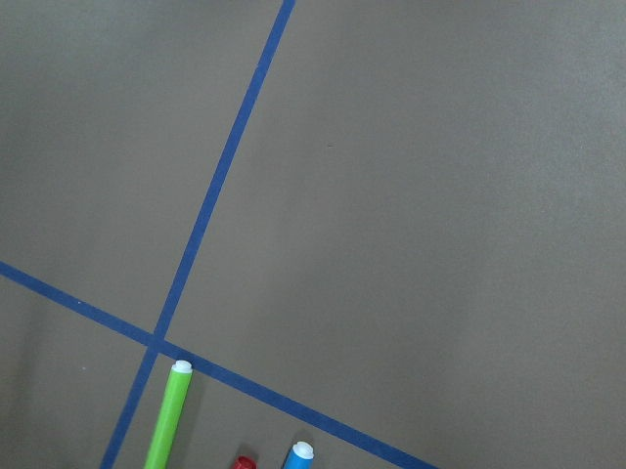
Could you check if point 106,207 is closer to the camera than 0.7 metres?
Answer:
yes
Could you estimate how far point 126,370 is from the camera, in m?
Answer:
0.345
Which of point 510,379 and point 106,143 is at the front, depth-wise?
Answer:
point 510,379
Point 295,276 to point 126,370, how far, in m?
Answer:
0.151
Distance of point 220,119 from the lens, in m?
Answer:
0.358
